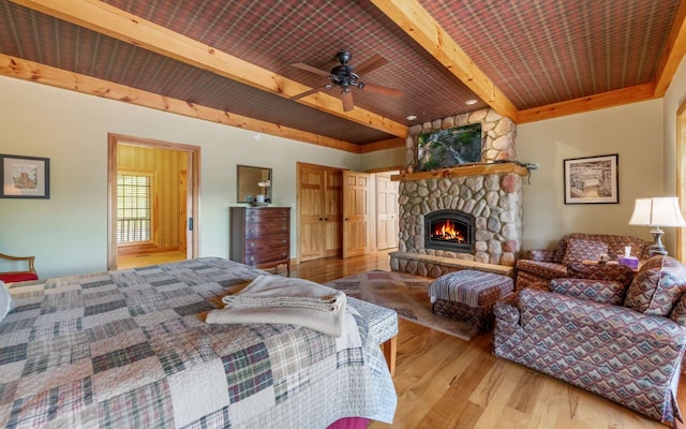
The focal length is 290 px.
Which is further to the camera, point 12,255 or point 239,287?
point 12,255

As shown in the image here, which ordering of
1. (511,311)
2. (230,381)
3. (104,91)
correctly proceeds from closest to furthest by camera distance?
(230,381)
(511,311)
(104,91)

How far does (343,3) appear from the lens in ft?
7.08

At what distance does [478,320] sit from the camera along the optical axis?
107 inches

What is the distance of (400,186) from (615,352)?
13.6 ft

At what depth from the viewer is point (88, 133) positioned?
3535 mm

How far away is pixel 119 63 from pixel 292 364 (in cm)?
372

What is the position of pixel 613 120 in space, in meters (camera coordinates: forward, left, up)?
(3.82, -3.61, 1.25)

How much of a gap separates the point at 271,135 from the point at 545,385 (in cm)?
512

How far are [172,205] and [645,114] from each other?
8896 millimetres

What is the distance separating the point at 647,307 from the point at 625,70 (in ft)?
9.84

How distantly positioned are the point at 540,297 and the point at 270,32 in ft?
9.75

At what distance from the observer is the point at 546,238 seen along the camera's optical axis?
436cm

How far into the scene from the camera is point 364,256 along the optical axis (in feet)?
22.0

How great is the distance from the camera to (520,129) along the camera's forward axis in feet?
15.1

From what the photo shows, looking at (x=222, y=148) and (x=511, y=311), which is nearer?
(x=511, y=311)

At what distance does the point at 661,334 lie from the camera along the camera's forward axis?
1.55m

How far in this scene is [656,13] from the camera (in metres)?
2.24

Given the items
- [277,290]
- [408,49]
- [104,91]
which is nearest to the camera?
[277,290]

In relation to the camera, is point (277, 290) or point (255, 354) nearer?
point (255, 354)

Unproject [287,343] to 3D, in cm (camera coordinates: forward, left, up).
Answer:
(101, 19, -45)

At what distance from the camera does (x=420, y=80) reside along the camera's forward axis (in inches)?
137

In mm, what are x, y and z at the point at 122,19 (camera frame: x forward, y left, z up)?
(2219, 1708, 1509)
